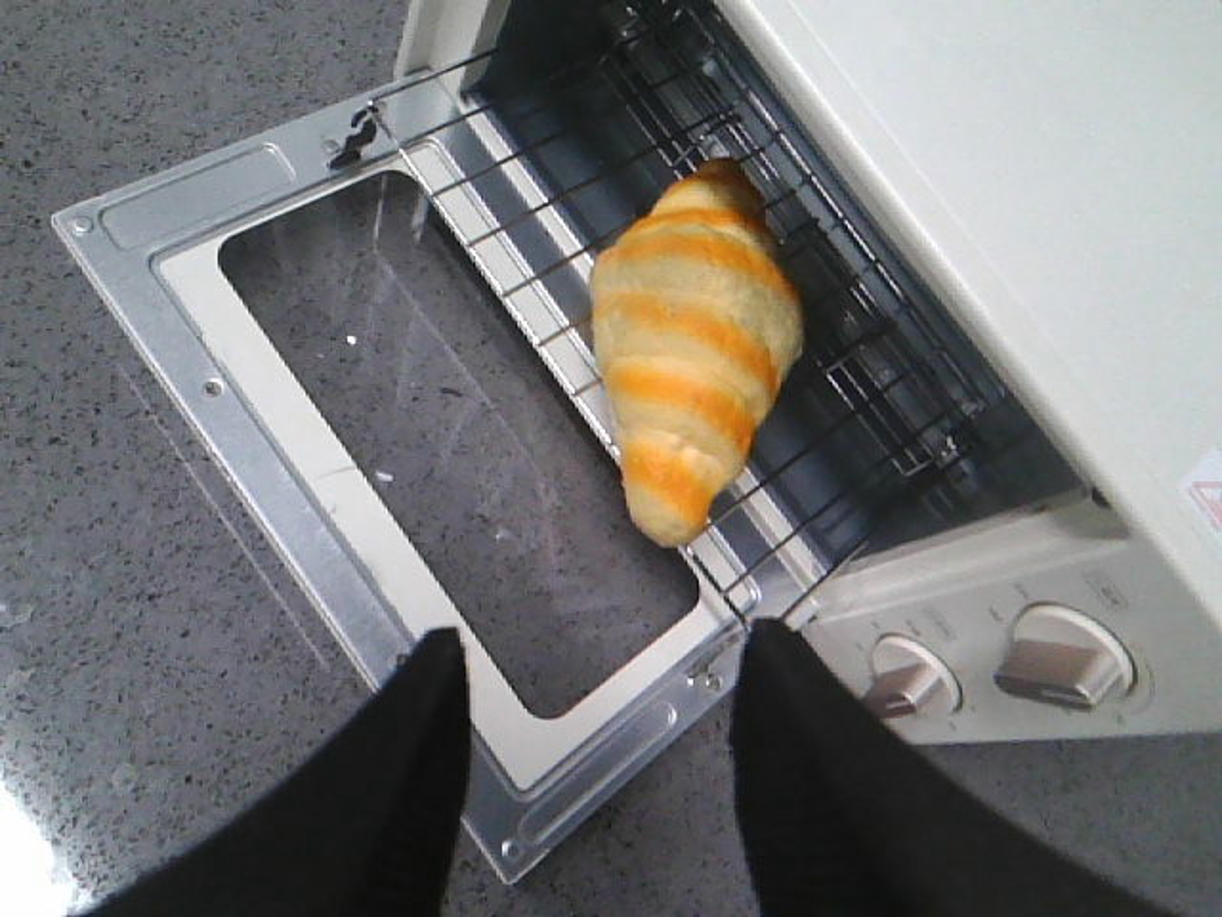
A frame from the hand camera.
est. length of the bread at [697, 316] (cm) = 11
